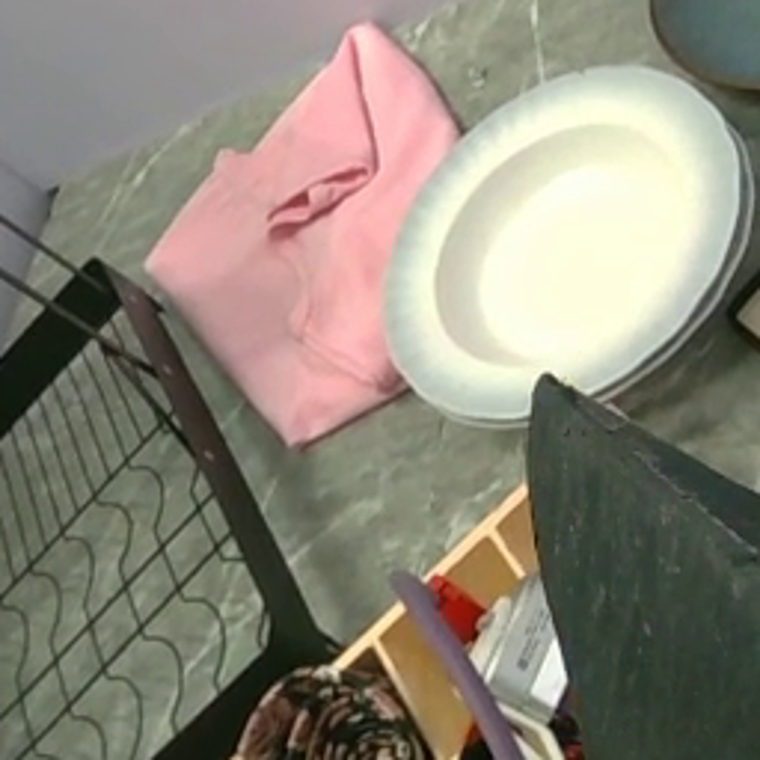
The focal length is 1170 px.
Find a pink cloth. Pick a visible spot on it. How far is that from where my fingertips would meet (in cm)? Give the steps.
Where the fingertips would meet: at (181, 406), depth: about 14.9 cm
Pink cloth: at (271, 259), depth: about 83.5 cm
Ahead = object depth - fingertip depth = 83.5 - 14.9 = 68.6 cm
Right of the fingertips: about 3.9 cm
Down from the fingertips: about -2.0 cm
Total distance = sqrt(ahead^2 + right^2 + down^2) = sqrt(68.6^2 + 3.9^2 + (-2.0)^2) = 68.7 cm
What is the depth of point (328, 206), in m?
0.80
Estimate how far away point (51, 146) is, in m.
1.15
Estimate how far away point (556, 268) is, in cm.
62.9
